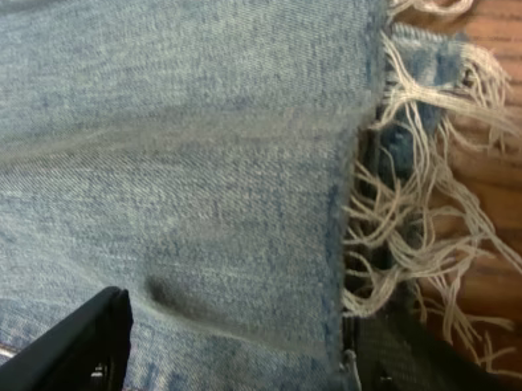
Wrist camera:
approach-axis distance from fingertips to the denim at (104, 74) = 2.5 inches.
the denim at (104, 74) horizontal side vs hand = Left.
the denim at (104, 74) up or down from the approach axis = Up.
